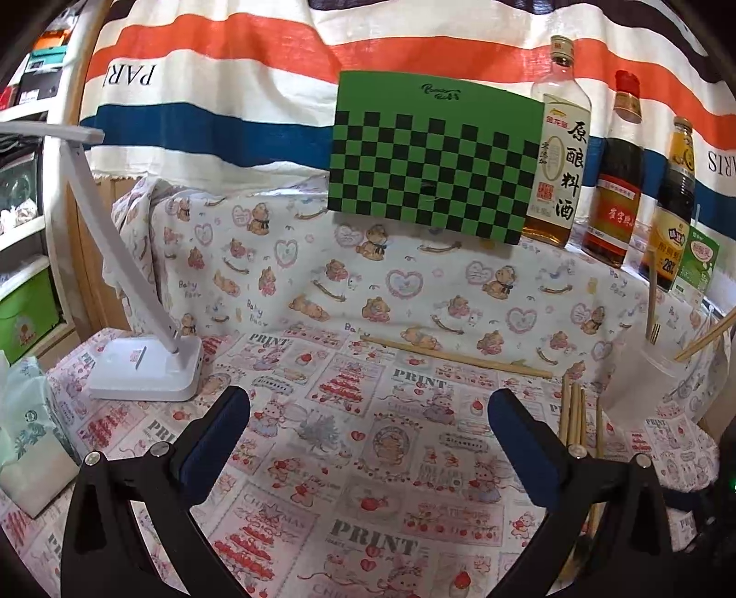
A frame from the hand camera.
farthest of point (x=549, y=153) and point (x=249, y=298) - Point (x=249, y=298).
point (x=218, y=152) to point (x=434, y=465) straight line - 38.1 centimetres.
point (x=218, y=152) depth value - 26.1 centimetres.
